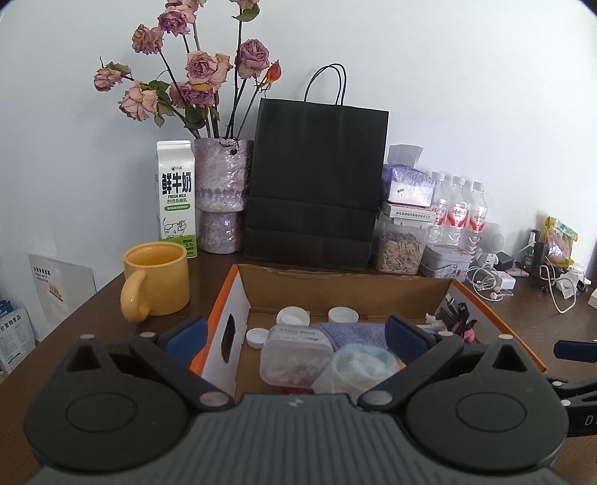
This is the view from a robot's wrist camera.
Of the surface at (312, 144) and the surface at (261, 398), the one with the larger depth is the surface at (312, 144).
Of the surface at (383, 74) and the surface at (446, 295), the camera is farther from the surface at (383, 74).
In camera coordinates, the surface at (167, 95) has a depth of 45cm.
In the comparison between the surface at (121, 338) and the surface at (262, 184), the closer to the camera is the surface at (121, 338).
